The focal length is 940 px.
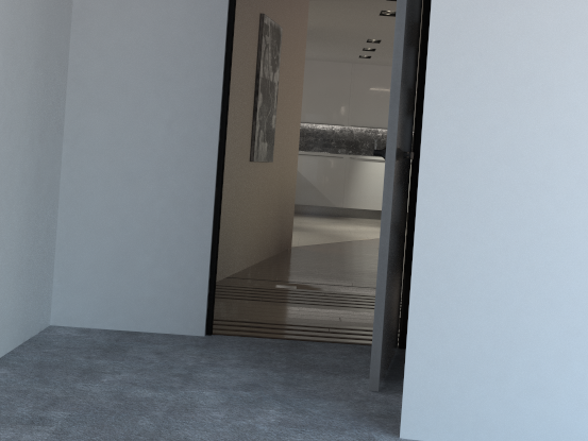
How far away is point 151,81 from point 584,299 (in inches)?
96.7

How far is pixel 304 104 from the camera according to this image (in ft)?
49.8

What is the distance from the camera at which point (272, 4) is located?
766 centimetres

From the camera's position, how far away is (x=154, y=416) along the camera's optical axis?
10.7 feet

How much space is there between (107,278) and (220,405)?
1438mm

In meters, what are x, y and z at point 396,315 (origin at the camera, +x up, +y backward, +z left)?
(-0.45, -4.46, -0.48)

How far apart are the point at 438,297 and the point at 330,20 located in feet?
25.8

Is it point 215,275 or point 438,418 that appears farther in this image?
point 215,275

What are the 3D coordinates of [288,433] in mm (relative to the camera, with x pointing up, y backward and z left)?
(-708, -3178, 17)

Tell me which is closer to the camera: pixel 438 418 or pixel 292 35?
pixel 438 418

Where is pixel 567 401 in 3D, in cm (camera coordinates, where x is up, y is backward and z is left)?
(-59, -310, -90)

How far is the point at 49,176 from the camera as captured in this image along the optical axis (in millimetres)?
4457

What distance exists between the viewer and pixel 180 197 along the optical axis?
15.3ft

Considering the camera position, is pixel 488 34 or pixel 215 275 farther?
pixel 215 275

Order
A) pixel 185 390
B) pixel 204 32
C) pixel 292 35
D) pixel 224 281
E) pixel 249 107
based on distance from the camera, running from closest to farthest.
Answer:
pixel 185 390
pixel 204 32
pixel 224 281
pixel 249 107
pixel 292 35

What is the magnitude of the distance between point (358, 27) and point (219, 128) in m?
6.65

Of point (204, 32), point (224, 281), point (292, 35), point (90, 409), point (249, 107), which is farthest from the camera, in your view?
point (292, 35)

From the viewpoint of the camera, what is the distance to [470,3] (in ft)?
10.1

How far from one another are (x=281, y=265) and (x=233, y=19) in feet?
11.7

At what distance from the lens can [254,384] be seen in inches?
150

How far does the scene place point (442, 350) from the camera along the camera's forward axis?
316 cm

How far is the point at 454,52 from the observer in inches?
122

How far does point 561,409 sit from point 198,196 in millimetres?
2188
